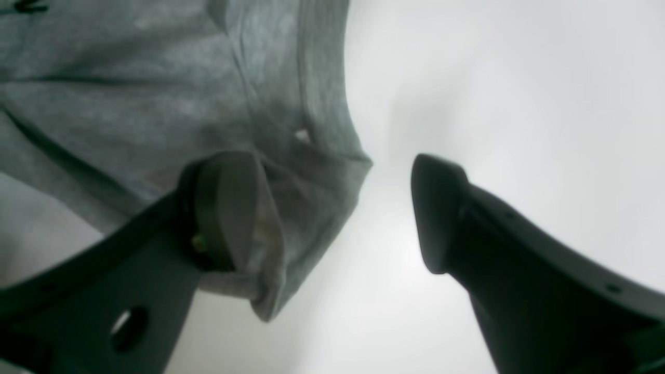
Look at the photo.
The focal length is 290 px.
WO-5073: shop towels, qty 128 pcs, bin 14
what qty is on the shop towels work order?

128 pcs

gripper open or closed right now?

open

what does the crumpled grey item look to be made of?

It looks like soft woven or knit fabric.

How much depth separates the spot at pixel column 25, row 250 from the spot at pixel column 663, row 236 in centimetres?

6.3 cm.

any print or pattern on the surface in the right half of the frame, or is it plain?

plain, no pattern

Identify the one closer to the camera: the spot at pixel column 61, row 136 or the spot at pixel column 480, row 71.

The spot at pixel column 61, row 136.

